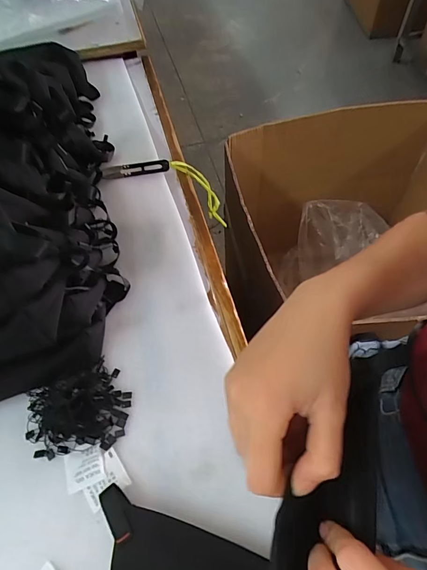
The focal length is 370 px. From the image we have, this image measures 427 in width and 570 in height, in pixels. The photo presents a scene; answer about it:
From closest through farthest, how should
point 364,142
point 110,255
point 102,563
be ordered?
point 102,563 < point 110,255 < point 364,142

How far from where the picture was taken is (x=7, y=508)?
35.9 cm

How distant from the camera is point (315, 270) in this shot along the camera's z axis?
4.034 ft

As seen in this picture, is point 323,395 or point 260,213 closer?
point 323,395

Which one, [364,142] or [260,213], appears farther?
[260,213]

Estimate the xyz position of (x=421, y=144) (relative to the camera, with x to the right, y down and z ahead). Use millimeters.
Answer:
(590, -399, 1051)

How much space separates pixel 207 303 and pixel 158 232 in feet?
0.42

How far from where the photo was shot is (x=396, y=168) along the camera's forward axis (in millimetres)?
1103

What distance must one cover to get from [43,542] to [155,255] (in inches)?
12.80

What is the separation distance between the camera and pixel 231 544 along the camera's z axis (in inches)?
12.34

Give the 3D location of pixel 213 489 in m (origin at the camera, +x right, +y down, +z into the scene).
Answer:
(0.000, 0.194, 0.351)

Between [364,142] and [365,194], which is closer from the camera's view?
[364,142]

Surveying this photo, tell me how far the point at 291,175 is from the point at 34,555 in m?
0.98

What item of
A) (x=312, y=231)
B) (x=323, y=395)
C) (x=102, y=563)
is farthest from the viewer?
(x=312, y=231)

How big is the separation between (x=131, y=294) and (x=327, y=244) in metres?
0.83

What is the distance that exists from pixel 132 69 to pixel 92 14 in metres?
0.13

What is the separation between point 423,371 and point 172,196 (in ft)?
1.26

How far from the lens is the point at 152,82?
27.08 inches

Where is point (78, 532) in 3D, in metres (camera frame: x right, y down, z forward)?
(-0.125, 0.229, 0.343)

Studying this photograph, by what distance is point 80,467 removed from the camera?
0.36m

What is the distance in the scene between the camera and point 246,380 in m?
0.22

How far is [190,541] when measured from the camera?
313mm

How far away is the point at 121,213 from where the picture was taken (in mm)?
509
